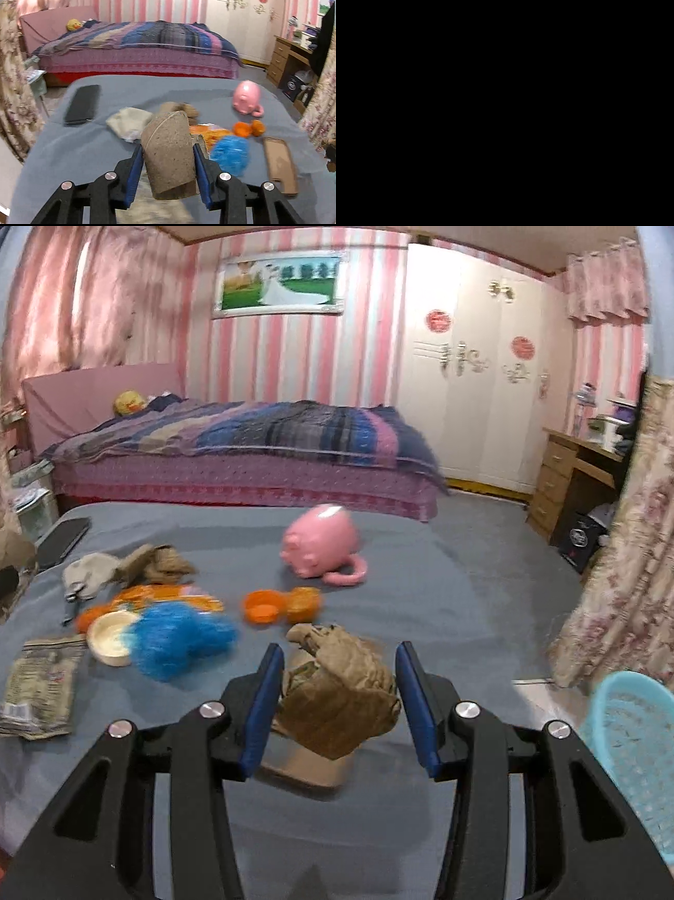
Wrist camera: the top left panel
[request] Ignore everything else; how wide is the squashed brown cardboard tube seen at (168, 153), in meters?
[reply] 0.036m.
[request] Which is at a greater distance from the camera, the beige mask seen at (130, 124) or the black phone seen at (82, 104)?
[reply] The black phone.
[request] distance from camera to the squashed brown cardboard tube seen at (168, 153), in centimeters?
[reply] 9.9cm.
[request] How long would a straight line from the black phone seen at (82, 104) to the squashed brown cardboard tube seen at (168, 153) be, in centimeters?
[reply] 33.2cm.
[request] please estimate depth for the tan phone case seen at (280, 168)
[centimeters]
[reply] 22.8cm.
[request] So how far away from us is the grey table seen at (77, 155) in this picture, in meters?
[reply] 0.239m.
